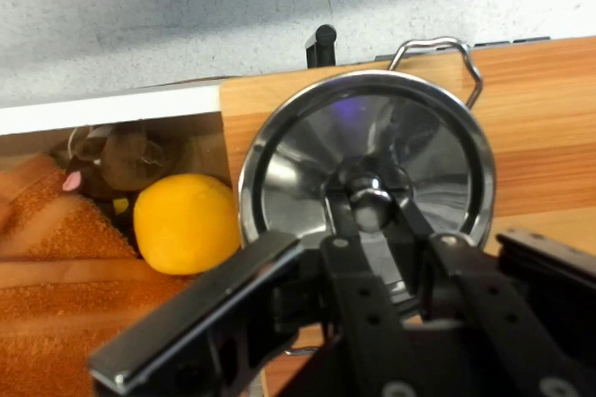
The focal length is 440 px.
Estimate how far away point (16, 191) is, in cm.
24.8
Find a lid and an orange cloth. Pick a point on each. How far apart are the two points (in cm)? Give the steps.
Lid: at (375, 115), depth ≈ 16.4 cm
Orange cloth: at (37, 284), depth ≈ 22.6 cm
Gap across the image ≈ 18.0 cm
Depth gap = 22.6 - 16.4 = 6.2 cm
Straight-line distance = √(gap across the image² + depth gap²) = √(18.0² + 6.2²) = 19.0 cm
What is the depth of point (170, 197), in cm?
25.3
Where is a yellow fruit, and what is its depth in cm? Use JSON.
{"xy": [185, 211], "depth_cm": 25.1}
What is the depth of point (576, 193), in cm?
21.0
